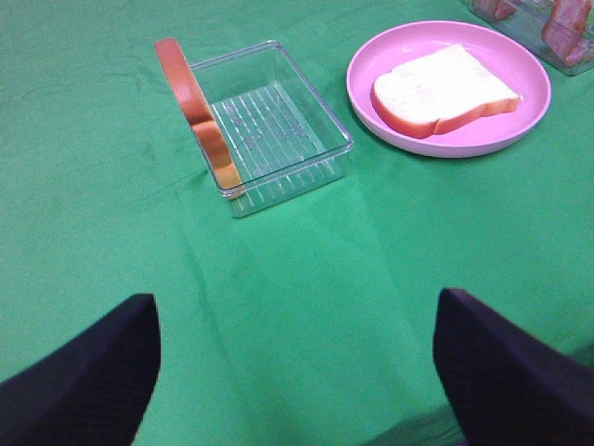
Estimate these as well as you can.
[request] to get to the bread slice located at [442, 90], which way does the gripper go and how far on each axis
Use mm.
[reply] 163 to the right / 10 up / 399 forward
